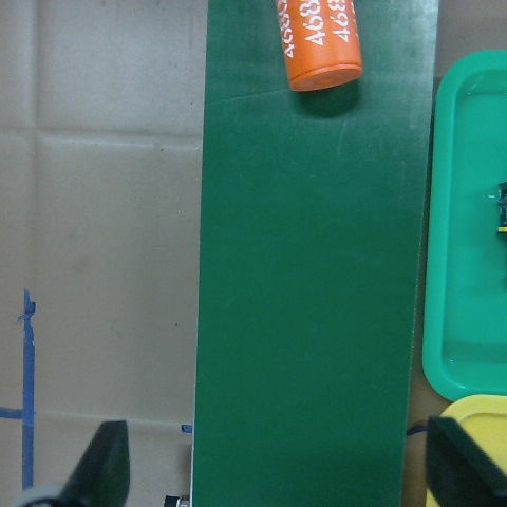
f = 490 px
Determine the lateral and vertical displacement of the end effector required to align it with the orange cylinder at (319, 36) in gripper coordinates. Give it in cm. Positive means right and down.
3.4, -17.2
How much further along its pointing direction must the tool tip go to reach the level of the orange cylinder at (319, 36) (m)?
0.138
